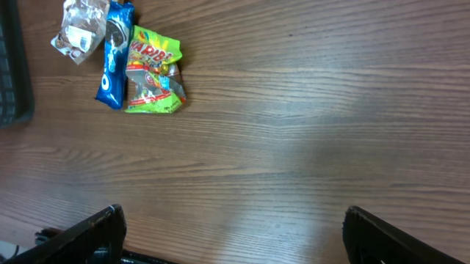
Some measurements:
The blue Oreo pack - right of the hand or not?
no
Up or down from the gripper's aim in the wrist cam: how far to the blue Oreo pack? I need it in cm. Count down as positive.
-7.5
